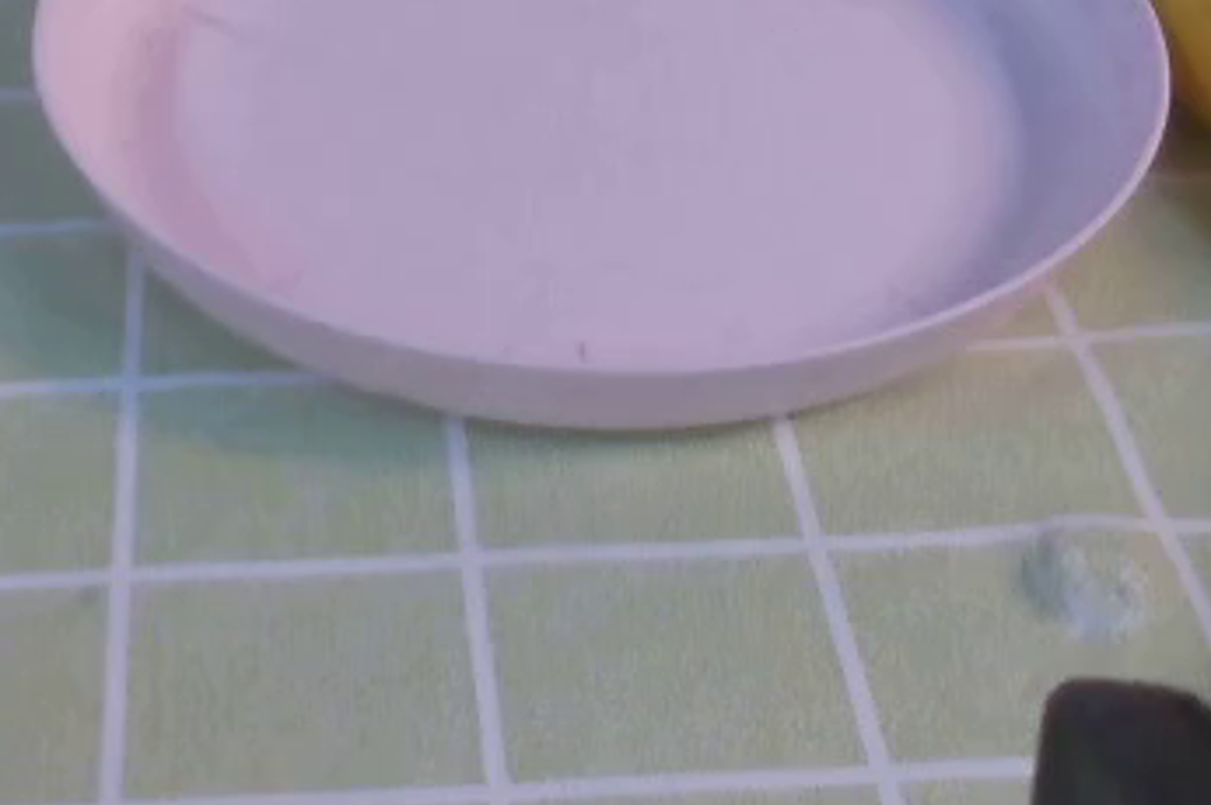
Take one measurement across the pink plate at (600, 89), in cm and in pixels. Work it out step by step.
Real size ≈ 18.1 cm
Edges: (40, 94), (1167, 94)
Apparent size = 1167 − 40 = 1127 px
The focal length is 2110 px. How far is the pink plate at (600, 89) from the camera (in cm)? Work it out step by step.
Distance = focal length × real size ÷ apparent size = 2110 × 18.1 ÷ 1127 = 33.9 cm
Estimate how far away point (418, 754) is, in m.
0.27
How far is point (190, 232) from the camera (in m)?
0.34
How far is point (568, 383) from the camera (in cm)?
29.1
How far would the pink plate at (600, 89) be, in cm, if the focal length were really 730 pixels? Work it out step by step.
Distance = focal length × real size ÷ apparent size = 730 × 18.1 ÷ 1127 = 11.7 cm
